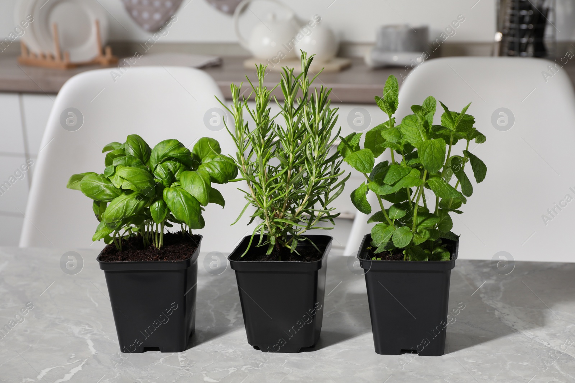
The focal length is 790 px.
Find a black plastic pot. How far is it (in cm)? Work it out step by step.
Position in the image: (408, 302)
Edges: (370, 234), (418, 354)
Apparent size = √((418 - 370)² + (354 - 234)²) = 129 px
Real size ≈ 14.8 cm
Distance = focal length · real size / apparent size = 790 · 14.8 / 129 = 90.6 cm
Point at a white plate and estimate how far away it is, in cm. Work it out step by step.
Position in the image: (392, 58)
Edges: (365, 59), (422, 58)
Apparent size = √((422 - 365)² + (59 - 58)²) = 57 px
Real size ≈ 16.0 cm
Distance = focal length · real size / apparent size = 790 · 16.0 / 57 = 221.8 cm
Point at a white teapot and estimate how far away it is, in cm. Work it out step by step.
Position in the image: (317, 40)
Edges: (300, 21), (333, 58)
Apparent size = √((333 - 300)² + (58 - 21)²) = 50 px
Real size ≈ 14.4 cm
Distance = focal length · real size / apparent size = 790 · 14.4 / 50 = 227.5 cm
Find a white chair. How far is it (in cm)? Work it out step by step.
Position in the image: (113, 121)
Edges: (30, 194), (222, 99)
Apparent size = √((222 - 30)² + (194 - 99)²) = 214 px
Real size ≈ 38.7 cm
Distance = focal length · real size / apparent size = 790 · 38.7 / 214 = 142.9 cm
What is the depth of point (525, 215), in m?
1.397
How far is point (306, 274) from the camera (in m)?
0.899
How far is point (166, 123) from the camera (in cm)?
146.1
